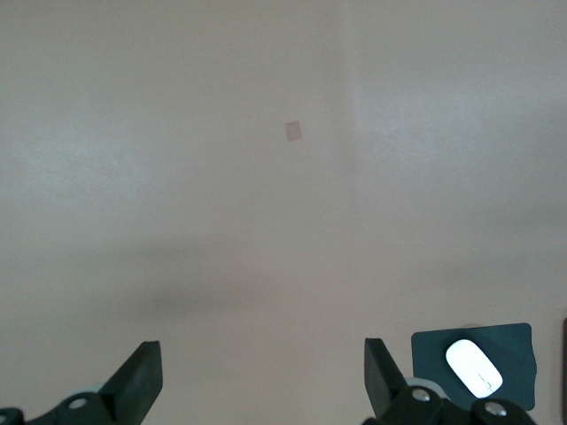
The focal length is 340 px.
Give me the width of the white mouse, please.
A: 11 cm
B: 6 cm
B: 6 cm
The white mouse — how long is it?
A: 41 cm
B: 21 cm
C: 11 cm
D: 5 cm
C: 11 cm
